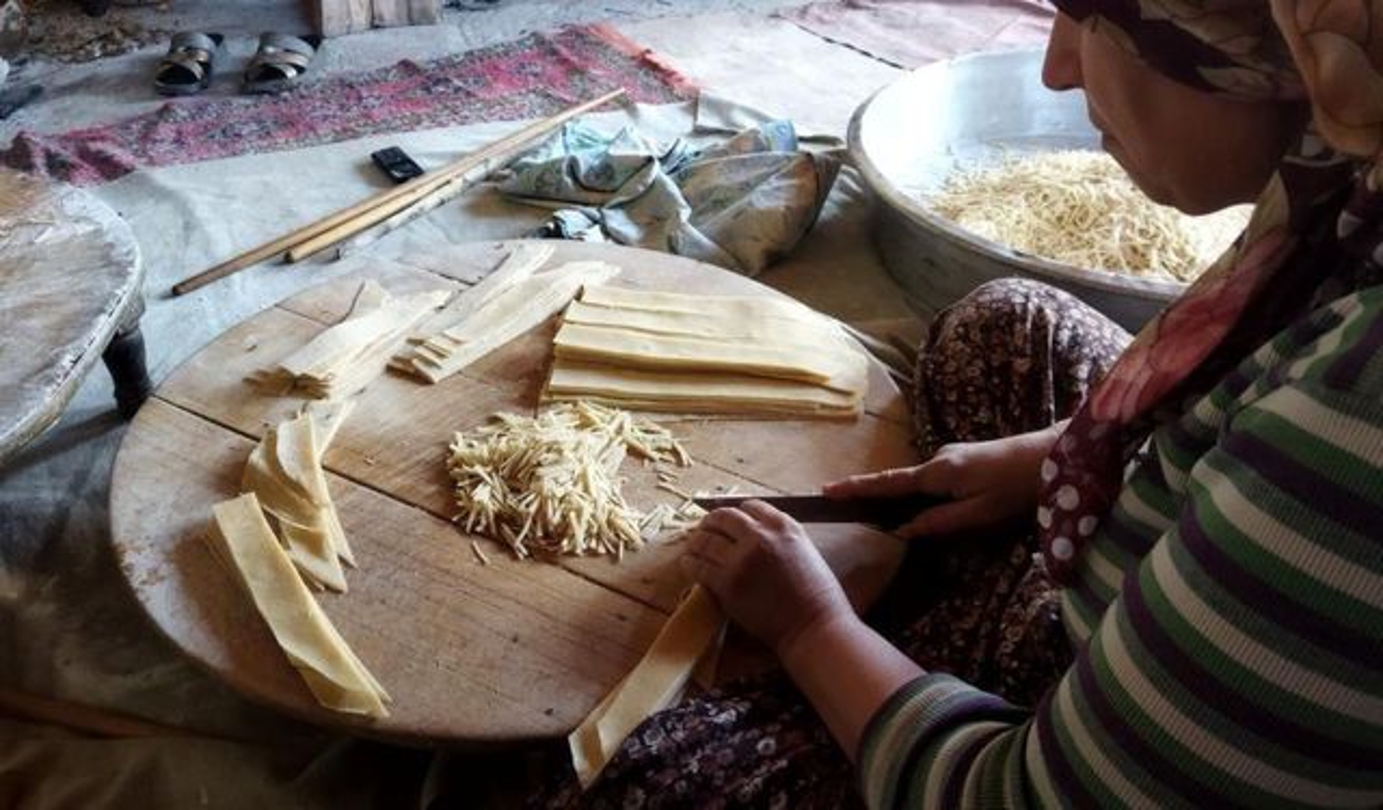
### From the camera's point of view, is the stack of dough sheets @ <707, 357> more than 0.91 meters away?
yes

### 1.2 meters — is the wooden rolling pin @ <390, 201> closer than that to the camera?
no

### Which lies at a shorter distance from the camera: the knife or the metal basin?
the knife

